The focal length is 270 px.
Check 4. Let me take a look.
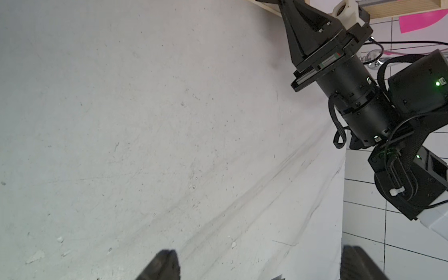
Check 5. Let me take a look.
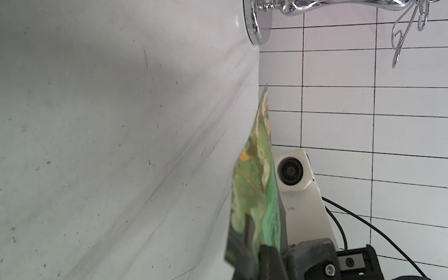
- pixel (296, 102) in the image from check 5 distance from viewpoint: 64cm
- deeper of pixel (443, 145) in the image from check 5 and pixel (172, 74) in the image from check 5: pixel (443, 145) in the image from check 5
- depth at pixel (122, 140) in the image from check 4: 22cm
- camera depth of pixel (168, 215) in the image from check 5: 30cm
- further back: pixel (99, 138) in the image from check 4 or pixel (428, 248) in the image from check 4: pixel (428, 248) in the image from check 4
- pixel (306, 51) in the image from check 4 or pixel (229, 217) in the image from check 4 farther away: pixel (229, 217) in the image from check 4
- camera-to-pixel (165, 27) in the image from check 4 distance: 24cm
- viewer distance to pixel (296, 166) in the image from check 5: 21cm
